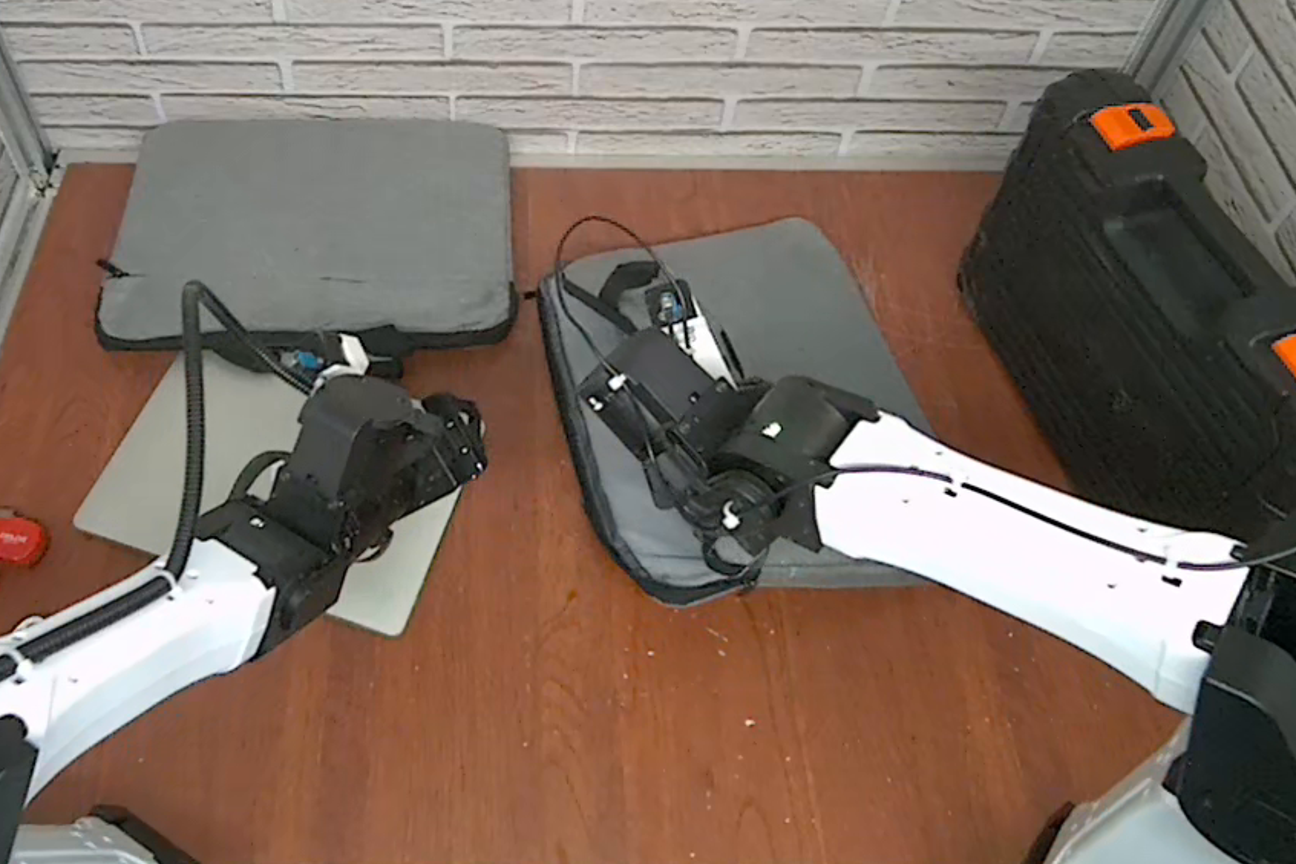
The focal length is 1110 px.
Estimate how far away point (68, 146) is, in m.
1.264
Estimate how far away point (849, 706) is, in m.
0.869
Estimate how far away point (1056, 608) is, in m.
0.492
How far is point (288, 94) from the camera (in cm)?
121.1
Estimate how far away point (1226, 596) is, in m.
0.455
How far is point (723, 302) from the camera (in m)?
1.066
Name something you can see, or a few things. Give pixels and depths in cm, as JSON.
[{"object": "black plastic tool case", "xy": [1155, 356], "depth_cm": 84.8}]
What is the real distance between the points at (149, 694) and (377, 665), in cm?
36.8
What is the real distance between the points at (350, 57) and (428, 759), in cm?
69.2
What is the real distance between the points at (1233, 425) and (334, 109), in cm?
87.8
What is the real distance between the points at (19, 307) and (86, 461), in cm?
21.8
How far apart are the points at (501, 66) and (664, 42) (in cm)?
17.2
